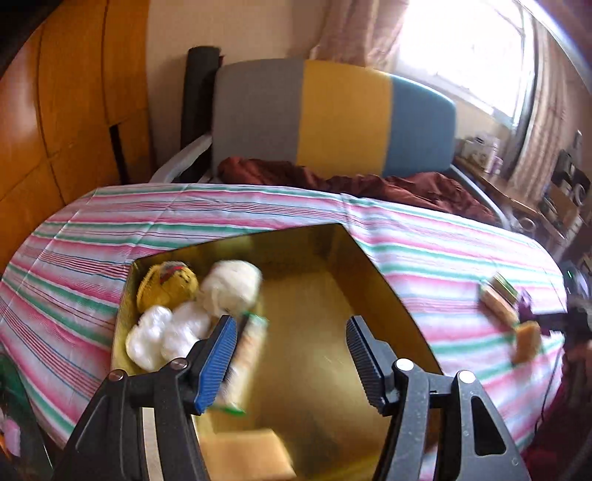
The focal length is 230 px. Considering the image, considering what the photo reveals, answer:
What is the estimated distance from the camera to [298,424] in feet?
0.538

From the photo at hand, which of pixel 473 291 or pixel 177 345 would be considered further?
pixel 473 291

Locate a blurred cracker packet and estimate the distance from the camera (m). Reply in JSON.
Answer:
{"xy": [245, 355], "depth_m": 0.190}

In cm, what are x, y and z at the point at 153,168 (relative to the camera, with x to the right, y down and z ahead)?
(-82.5, -54.0, 110.5)

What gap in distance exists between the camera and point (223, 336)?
0.317ft

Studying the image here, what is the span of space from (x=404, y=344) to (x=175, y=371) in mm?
208

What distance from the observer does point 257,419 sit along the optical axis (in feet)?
0.540

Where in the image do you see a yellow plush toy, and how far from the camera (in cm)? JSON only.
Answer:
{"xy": [168, 287], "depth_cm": 21.3}

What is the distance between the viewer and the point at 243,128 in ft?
2.701

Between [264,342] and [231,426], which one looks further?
[264,342]

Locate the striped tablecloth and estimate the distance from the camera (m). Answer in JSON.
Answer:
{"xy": [147, 222], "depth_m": 0.363}

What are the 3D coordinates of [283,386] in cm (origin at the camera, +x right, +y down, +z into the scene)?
(-0.7, 12.1, 19.0)

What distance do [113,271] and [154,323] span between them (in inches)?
6.77

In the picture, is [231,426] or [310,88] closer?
[231,426]

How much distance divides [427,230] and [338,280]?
25.3 cm

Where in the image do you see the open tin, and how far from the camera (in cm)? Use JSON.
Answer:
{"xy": [373, 281], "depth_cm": 23.8}

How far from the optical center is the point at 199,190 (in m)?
0.443

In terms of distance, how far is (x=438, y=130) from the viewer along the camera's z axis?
29.90 inches

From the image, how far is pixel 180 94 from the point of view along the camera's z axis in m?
0.898

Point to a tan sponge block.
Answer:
(251, 454)

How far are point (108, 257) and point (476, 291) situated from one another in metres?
0.625

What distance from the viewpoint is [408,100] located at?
71.0cm
